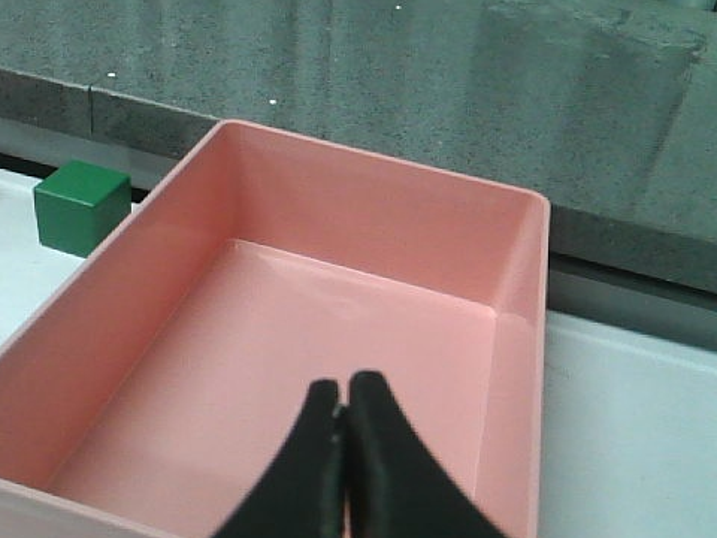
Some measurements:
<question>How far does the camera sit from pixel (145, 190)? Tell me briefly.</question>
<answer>The distance from the camera to pixel (145, 190) is 597 mm.</answer>
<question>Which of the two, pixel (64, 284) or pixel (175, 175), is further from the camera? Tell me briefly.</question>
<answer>Comparing pixel (64, 284) with pixel (175, 175), the object at greater depth is pixel (175, 175).</answer>
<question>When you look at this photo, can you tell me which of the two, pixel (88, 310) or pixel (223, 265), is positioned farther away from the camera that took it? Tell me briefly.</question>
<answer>Of the pair pixel (88, 310) and pixel (223, 265), the one farther out is pixel (223, 265).</answer>
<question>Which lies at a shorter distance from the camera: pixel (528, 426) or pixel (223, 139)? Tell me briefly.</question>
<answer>Pixel (528, 426) and pixel (223, 139) differ in depth, and the closer of them is pixel (528, 426).</answer>
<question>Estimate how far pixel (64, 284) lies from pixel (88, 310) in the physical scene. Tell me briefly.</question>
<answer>Between pixel (88, 310) and pixel (64, 284), the distance is 27 mm.</answer>
